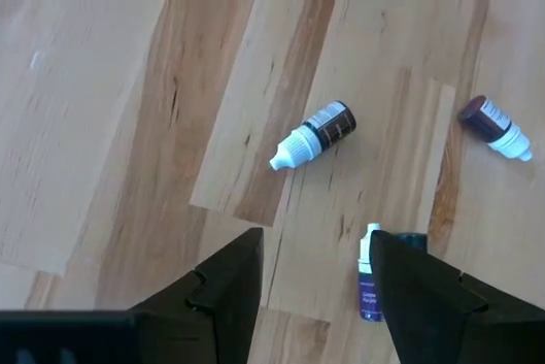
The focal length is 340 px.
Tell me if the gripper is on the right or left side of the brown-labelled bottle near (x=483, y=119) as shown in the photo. left
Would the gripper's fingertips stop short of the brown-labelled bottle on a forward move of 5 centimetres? yes
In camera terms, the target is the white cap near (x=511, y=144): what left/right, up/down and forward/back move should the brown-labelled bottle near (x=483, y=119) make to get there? right: 1.8 centimetres / down: 1.4 centimetres / forward: 0.3 centimetres
